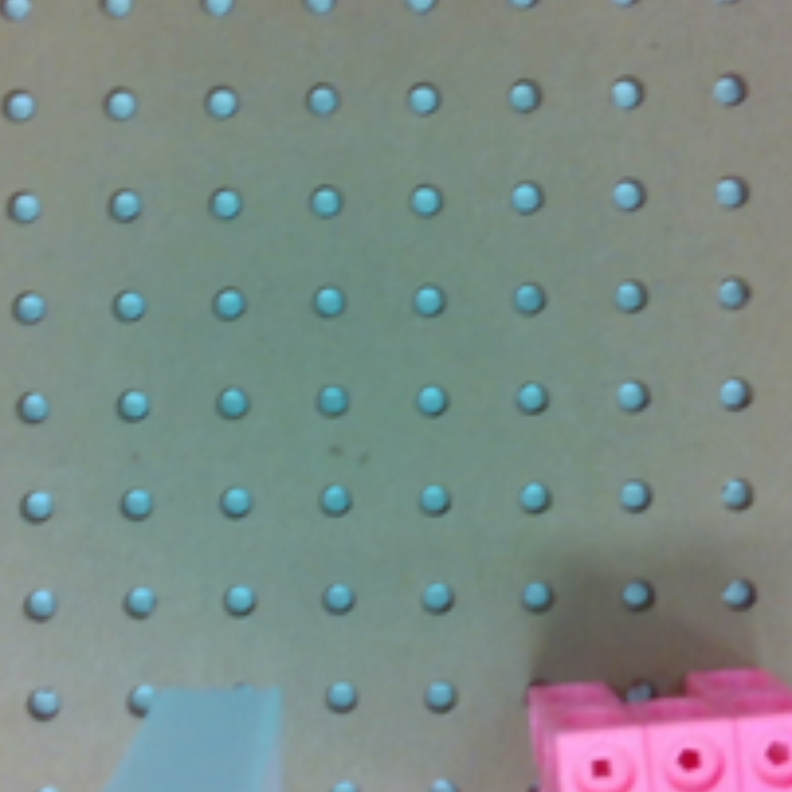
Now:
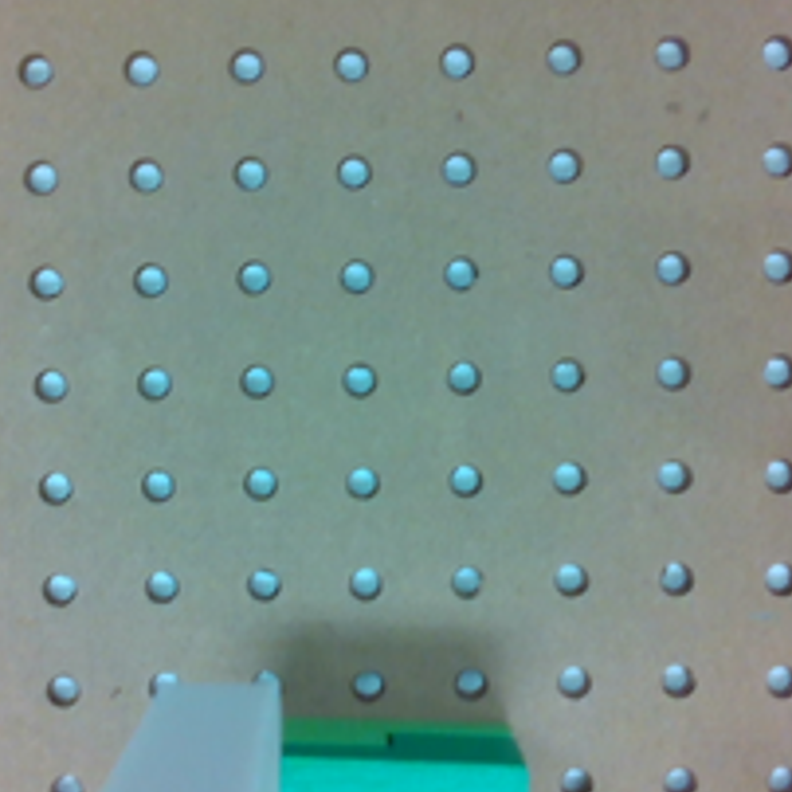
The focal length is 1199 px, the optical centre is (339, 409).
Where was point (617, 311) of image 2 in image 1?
[287, 639]
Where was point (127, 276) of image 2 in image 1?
out of view
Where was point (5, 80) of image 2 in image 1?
out of view
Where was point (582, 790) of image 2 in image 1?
out of view
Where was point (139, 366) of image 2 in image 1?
out of view
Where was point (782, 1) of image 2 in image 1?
[434, 354]
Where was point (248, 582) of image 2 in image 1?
out of view
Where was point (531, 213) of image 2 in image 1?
[204, 547]
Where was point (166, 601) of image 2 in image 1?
out of view
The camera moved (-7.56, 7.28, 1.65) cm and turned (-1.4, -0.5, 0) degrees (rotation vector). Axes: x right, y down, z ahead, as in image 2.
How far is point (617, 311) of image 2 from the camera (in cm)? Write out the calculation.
Same point in image 1: (287, 639)
Lens distortion: small
Corrected for the turn = (287, 639) rotated by (1.4, 0.5, 0) degrees = (298, 609)
Parallax in x = 298 − 617 = -319 px
Pixels from centre = 298 − 339 = -41 px
Depth = (focal length × move right − pixels from centre × move ahead) ÷ parallax = (1199 × (-7.56) − (-41) × 1.65) ÷ (-319) = (-9064.44 − (-67.65)) ÷ (-319) = -8996.79 ÷ (-319) = 28.2 cm
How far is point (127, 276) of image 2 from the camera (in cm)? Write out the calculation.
Same point in image 1: out of view, so can't triangulate
Depth by eye ≈ 28.4 cm
